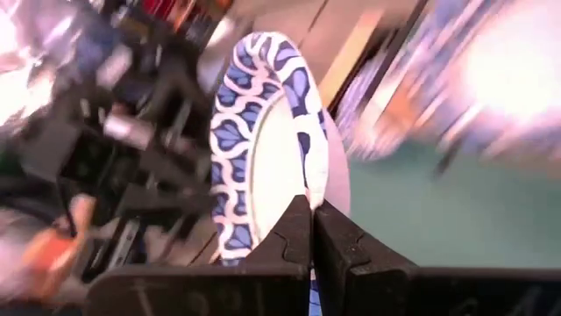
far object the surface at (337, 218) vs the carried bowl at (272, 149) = The carried bowl at (272, 149)
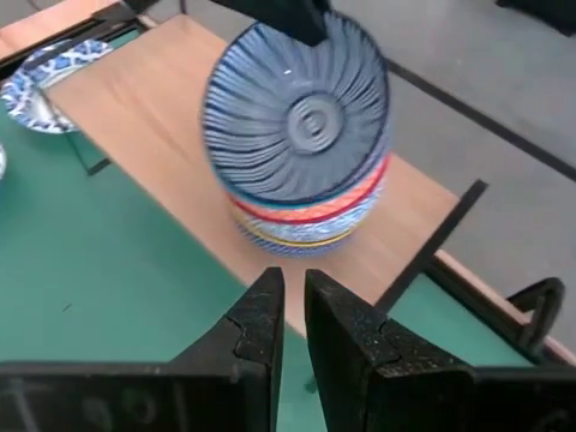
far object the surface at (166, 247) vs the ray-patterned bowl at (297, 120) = The surface at (166, 247)
